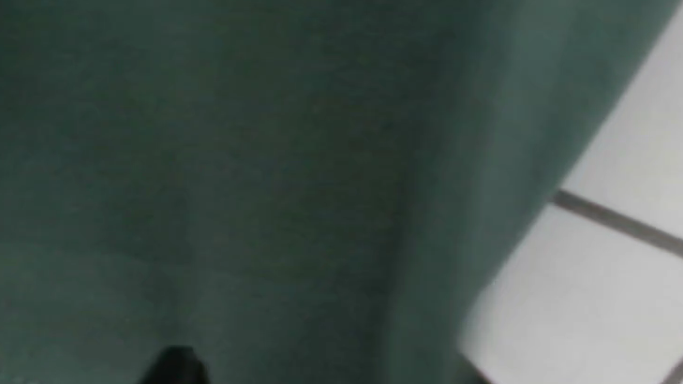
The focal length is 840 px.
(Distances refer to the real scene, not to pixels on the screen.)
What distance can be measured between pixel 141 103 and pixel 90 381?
0.05m

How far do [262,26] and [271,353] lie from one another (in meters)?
0.05

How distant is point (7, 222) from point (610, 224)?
9.5cm

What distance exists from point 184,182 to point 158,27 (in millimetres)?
24

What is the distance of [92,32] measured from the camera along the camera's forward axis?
120mm

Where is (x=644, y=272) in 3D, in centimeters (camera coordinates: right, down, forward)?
(4.7, 1.3, 13.5)

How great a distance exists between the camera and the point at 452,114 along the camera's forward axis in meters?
0.12

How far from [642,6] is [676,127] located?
0.02 metres

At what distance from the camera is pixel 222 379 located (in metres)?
0.10

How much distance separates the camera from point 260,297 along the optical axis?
0.14 meters

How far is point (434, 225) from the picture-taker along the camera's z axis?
13.0 cm

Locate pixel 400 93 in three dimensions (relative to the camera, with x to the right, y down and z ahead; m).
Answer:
(0.008, -0.014, 0.122)

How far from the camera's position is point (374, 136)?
0.410 ft

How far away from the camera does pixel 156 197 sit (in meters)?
0.13

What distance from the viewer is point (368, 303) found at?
13.5cm

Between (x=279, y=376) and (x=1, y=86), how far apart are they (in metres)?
0.06

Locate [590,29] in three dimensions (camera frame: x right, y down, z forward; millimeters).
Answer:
(33, -22, 115)

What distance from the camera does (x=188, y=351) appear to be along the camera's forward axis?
108mm
